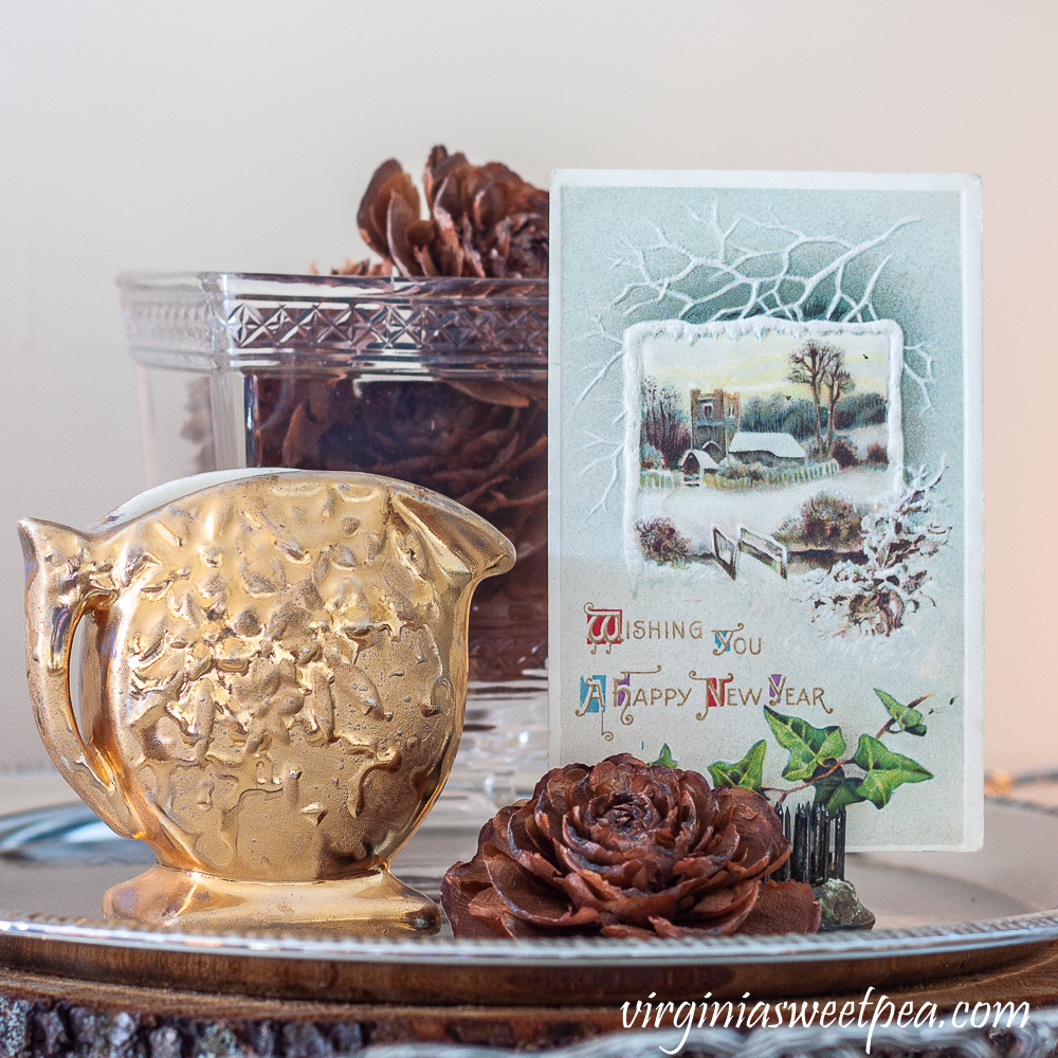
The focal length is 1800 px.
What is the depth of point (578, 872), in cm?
32.0
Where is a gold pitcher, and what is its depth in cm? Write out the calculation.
Pixel: (260, 687)
Edge pixels: (252, 928), (273, 471)
Size in the image = √((273 - 252)² + (928 - 471)²) = 457 px
Physical size ≈ 8.7 cm
Depth = focal length × physical size / size in the image = 1800 × 8.7 / 457 = 34.3 cm
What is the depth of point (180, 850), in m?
0.35
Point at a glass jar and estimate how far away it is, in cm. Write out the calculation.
Pixel: (380, 420)
Edge pixels: (227, 272), (545, 767)
Size in the image = √((545 - 227)² + (767 - 272)²) = 588 px
Physical size ≈ 13.6 cm
Depth = focal length × physical size / size in the image = 1800 × 13.6 / 588 = 41.6 cm
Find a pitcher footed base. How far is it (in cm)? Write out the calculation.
Pixel: (274, 905)
Edge pixels: (103, 898), (439, 911)
Size in the image = √((439 - 103)² + (911 - 898)²) = 336 px
Physical size ≈ 6.5 cm
Depth = focal length × physical size / size in the image = 1800 × 6.5 / 336 = 34.8 cm
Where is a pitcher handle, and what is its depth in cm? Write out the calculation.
Pixel: (50, 658)
Edge pixels: (47, 522), (113, 830)
Size in the image = √((113 - 47)² + (830 - 522)²) = 315 px
Physical size ≈ 6.0 cm
Depth = focal length × physical size / size in the image = 1800 × 6.0 / 315 = 34.3 cm
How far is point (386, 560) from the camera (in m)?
0.35
